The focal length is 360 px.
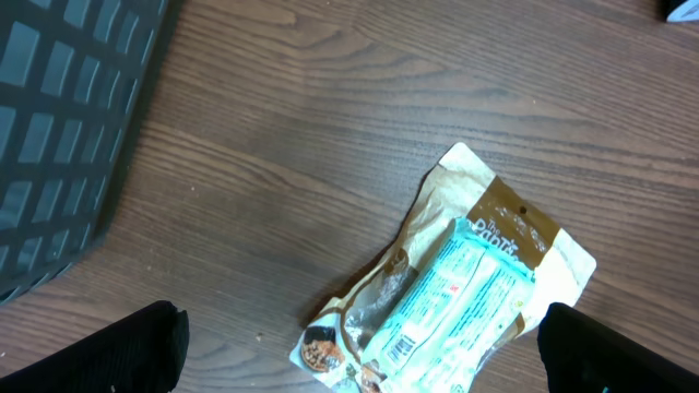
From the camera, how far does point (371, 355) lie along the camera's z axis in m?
0.261

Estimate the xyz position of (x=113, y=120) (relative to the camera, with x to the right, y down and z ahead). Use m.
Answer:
(-0.158, -0.051, 0.233)

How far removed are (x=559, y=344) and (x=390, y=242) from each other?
0.219 meters

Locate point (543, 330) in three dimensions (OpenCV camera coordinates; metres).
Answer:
(0.050, 0.035, 0.092)

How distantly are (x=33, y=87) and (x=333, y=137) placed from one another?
18.8cm

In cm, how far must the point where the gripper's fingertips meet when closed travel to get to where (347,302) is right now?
19.5

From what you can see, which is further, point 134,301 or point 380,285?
point 134,301

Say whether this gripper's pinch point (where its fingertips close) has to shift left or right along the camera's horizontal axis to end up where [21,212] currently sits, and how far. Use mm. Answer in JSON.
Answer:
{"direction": "left", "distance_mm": 170}

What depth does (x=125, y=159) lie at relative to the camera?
28.3 centimetres

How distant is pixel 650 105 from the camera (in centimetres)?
29.9

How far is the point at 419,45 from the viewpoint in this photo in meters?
0.292

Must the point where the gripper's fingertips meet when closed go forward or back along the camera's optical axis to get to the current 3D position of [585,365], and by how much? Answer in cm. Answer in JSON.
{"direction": "back", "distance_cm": 2.0}

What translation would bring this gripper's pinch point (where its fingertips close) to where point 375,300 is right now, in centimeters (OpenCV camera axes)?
(1.9, 4.6, 17.7)

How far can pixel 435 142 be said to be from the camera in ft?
0.977

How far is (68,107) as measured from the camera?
0.620 ft

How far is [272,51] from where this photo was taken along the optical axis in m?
0.291

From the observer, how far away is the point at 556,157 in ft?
0.985

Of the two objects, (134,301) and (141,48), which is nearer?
(141,48)

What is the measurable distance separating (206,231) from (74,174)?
107mm

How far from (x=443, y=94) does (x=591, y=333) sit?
25.0cm

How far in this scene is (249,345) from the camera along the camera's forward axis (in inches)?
12.06

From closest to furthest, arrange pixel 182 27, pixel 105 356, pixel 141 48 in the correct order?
pixel 105 356
pixel 141 48
pixel 182 27

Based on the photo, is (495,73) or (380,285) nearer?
(380,285)

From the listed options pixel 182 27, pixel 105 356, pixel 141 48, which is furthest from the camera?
pixel 182 27

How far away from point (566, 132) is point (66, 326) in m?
0.460

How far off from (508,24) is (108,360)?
13.23 inches

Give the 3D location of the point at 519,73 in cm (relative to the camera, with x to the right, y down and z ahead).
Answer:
(14.1, -10.4, 29.5)
